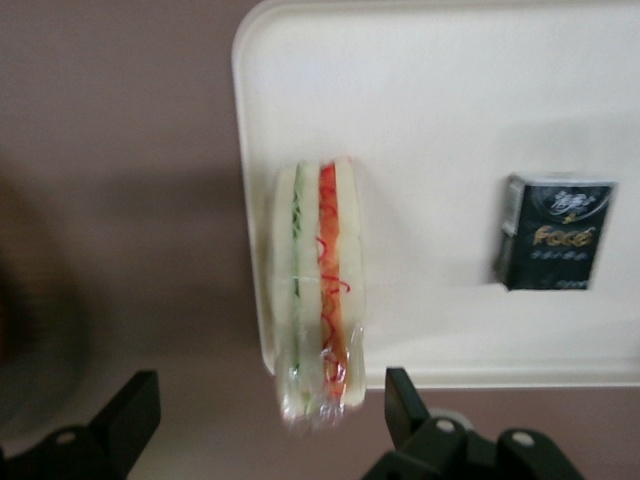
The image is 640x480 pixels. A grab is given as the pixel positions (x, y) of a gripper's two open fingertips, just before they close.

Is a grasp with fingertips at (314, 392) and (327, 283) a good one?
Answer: No

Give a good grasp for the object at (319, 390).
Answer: [[254, 292], [383, 284]]

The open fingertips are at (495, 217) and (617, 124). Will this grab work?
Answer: No

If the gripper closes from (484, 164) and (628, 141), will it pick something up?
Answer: No

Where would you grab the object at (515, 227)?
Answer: [[476, 245], [604, 239]]

